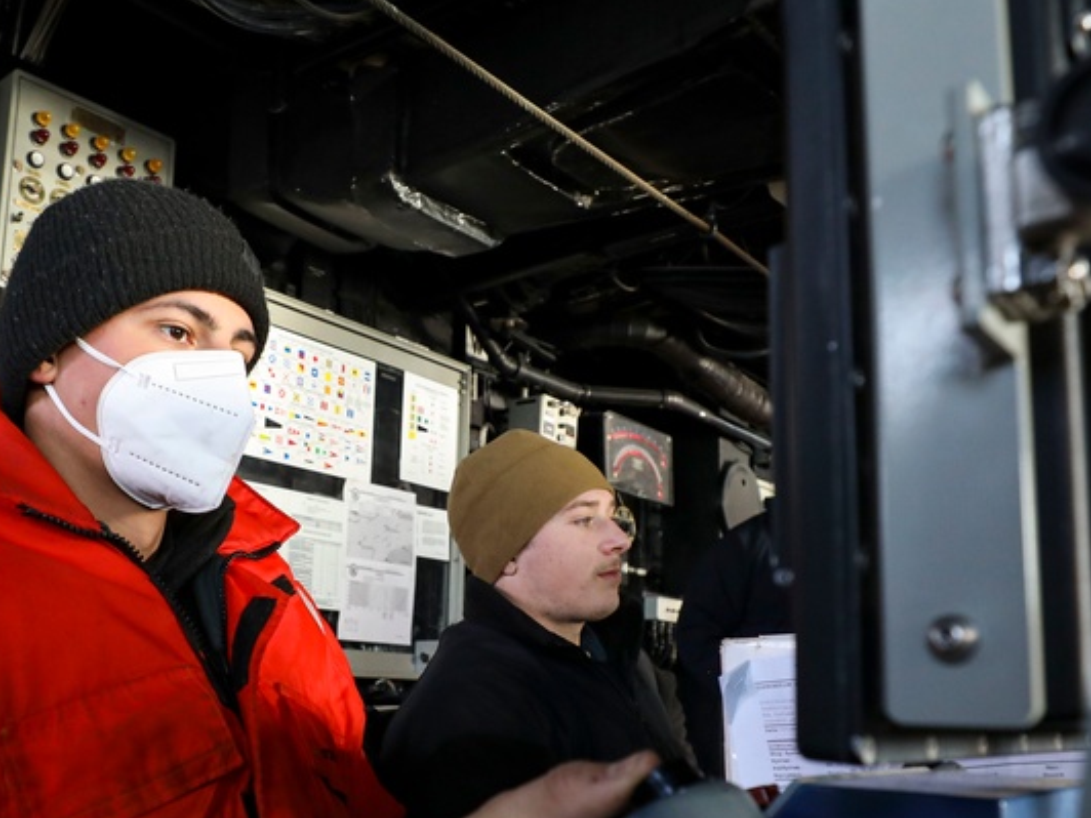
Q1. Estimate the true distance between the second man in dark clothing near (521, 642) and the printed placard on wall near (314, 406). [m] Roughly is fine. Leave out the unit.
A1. 0.8

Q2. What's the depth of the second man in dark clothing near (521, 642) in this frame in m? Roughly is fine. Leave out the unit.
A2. 1.5

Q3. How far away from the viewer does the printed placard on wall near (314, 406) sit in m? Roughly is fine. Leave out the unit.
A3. 2.2

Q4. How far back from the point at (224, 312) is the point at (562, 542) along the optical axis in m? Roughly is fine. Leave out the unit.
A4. 0.6

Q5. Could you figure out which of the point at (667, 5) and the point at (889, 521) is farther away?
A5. point at (667, 5)

